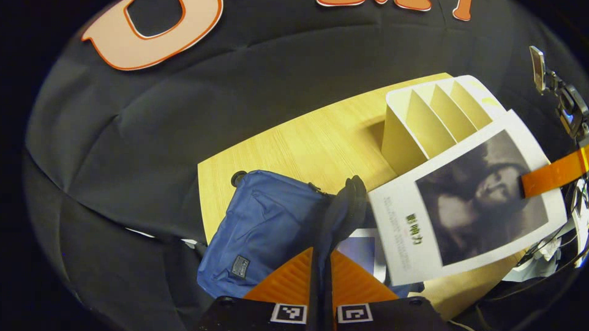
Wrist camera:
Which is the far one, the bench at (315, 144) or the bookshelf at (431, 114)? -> the bench
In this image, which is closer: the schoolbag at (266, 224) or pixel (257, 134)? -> the schoolbag at (266, 224)
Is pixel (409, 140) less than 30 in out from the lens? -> yep
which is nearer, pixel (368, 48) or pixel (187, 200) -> pixel (368, 48)
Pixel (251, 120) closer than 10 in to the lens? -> nope
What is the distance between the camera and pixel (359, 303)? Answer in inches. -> approx. 2.6 in
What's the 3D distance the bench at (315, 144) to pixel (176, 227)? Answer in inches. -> approx. 24.0 in
